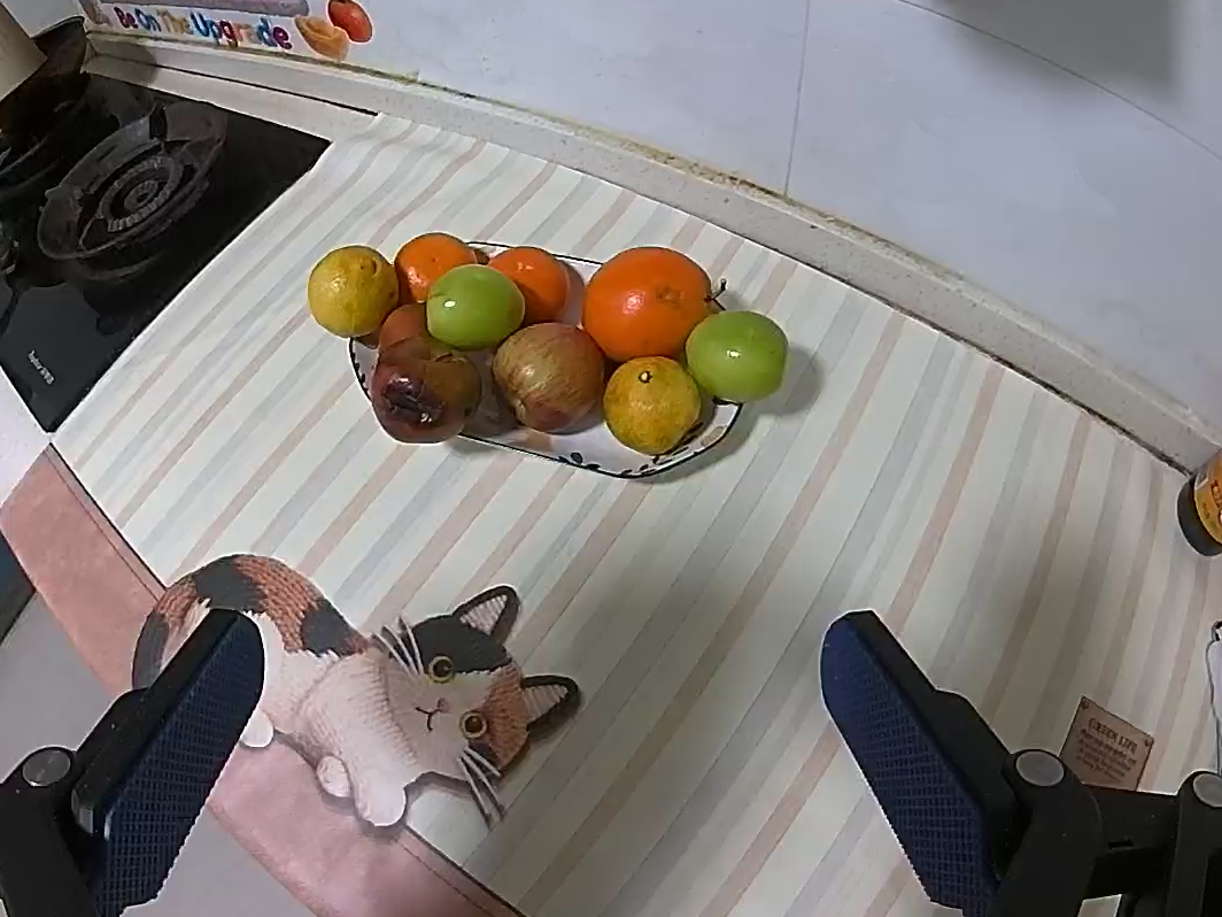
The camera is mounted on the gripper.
Input: If the lemon located at (356,282) is towed to the left on screen, is it being pulled toward the green apple located at (732,355)?
Output: no
Input: Suppose someone at the camera is told the big orange located at (643,303) is leftward of the lemon located at (356,282). Were they told the truth?
Output: no
